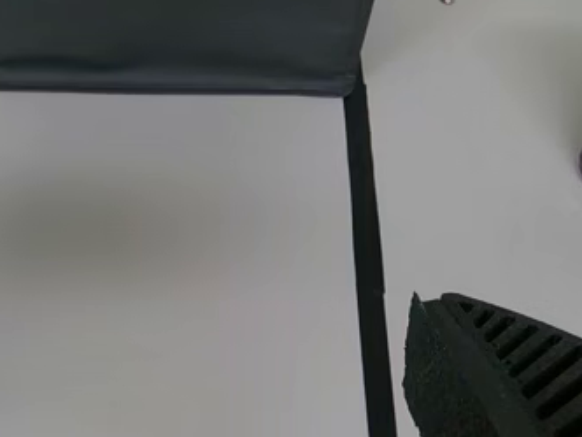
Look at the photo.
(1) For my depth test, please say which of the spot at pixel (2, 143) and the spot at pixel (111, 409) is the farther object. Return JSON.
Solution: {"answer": "spot at pixel (2, 143)"}
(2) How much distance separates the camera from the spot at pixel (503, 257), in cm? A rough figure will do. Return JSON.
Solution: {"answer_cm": 50}
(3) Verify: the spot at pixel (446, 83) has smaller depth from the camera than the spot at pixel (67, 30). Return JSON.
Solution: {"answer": false}
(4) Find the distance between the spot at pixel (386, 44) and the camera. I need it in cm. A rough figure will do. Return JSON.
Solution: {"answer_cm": 58}
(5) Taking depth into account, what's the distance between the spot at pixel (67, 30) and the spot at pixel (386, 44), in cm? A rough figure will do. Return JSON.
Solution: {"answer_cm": 26}
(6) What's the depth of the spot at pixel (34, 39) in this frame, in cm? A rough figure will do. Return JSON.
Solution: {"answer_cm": 49}
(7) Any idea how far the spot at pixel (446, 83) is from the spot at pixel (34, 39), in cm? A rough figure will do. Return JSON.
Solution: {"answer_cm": 32}
